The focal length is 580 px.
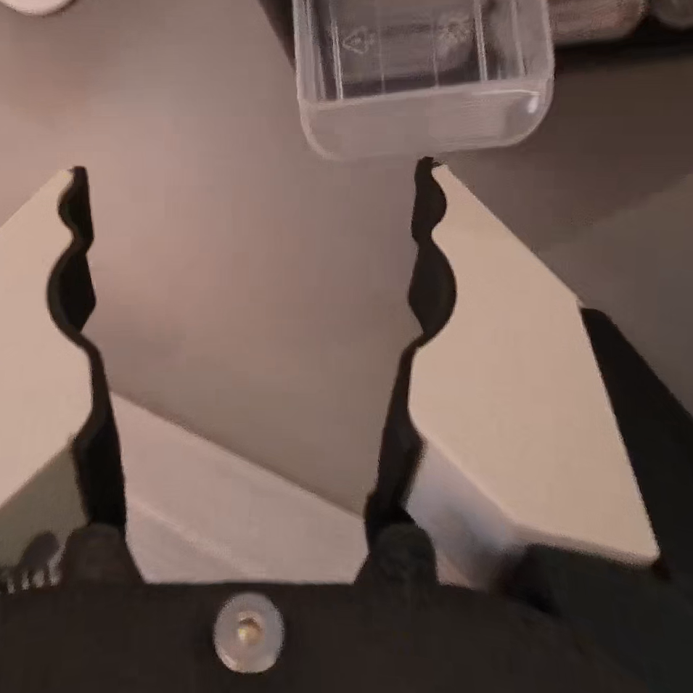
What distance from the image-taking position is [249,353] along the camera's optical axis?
0.970 feet

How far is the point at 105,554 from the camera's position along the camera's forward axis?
6.0 centimetres

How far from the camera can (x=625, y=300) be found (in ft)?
0.923

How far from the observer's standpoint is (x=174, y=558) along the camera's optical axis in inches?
12.35

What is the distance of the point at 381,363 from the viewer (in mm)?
292

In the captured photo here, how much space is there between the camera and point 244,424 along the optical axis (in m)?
0.301

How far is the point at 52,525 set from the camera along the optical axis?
69mm

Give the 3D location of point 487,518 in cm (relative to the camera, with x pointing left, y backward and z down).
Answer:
(-1.4, -7.1, 1.7)

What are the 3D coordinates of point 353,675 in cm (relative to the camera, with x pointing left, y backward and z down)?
(0.0, -5.4, 2.5)

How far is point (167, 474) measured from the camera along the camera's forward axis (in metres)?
0.308

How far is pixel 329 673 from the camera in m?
0.053
